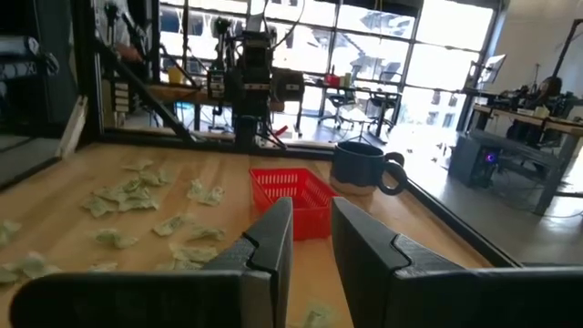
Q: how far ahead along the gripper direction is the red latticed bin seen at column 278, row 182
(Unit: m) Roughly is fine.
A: Estimated 0.38 m.
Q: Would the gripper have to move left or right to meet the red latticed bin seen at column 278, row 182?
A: Left for the red latticed bin seen at column 278, row 182.
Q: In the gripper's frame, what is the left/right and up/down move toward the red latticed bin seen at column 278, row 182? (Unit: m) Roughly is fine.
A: It's 0.03 m left and 0.16 m down.
